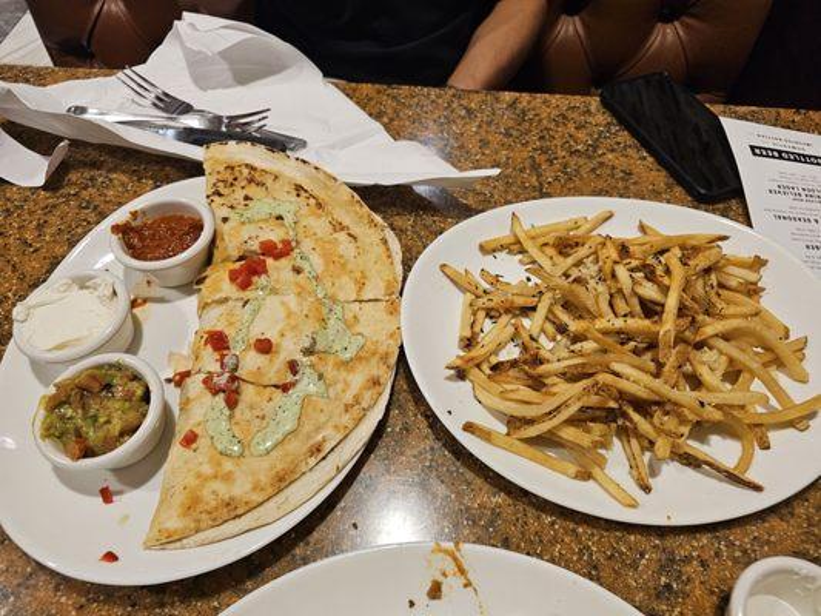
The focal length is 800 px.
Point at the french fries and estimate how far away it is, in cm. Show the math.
Pixel: (626, 350)
Endpoints: (459, 319), (820, 396)
Size in the image = √((820 - 459)² + (396 - 319)²) = 369 px
Actual size ≈ 23.1 cm
Depth = focal length × actual size / size in the image = 800 × 23.1 / 369 = 50.1 cm
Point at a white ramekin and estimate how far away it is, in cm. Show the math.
Pixel: (131, 444)
Endpoints: (54, 465), (160, 381)
Size in the image = √((160 - 54)² + (465 - 381)²) = 135 px
Actual size ≈ 8.0 cm
Depth = focal length × actual size / size in the image = 800 × 8.0 / 135 = 47.4 cm
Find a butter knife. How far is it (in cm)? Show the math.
Pixel: (219, 136)
Endpoints: (120, 122), (305, 143)
Size in the image = √((305 - 120)² + (143 - 122)²) = 186 px
Actual size ≈ 14.8 cm
Depth = focal length × actual size / size in the image = 800 × 14.8 / 186 = 63.7 cm
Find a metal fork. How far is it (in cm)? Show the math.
Pixel: (170, 119)
Endpoints: (67, 111), (261, 125)
Size in the image = √((261 - 67)² + (125 - 111)²) = 195 px
Actual size ≈ 15.9 cm
Depth = focal length × actual size / size in the image = 800 × 15.9 / 195 = 65.2 cm
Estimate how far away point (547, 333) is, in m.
0.523
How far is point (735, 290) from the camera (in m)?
0.533
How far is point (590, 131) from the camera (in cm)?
67.9
